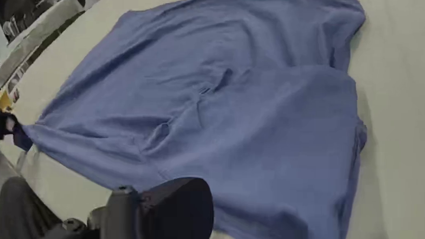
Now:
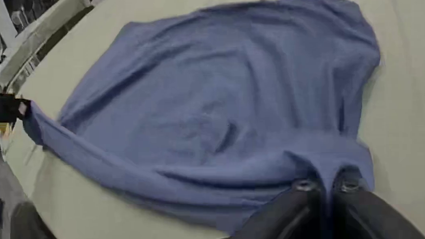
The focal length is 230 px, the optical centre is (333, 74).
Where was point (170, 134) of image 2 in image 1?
[170, 88]
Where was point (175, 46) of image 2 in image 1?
[175, 23]
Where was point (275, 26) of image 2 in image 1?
[269, 0]
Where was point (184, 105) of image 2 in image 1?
[184, 65]
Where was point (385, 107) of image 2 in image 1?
[372, 54]
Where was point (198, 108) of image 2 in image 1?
[198, 65]
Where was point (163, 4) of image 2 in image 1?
out of view
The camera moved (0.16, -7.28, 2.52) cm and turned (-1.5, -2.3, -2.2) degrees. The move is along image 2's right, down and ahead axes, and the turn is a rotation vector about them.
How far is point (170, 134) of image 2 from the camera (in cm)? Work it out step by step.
Match in image 1: (170, 88)
Lens distortion: too large to triangulate
Estimated depth: about 24.1 cm
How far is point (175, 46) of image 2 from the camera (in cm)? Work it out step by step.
Match in image 1: (175, 23)
Lens distortion: too large to triangulate
Estimated depth: about 37.0 cm
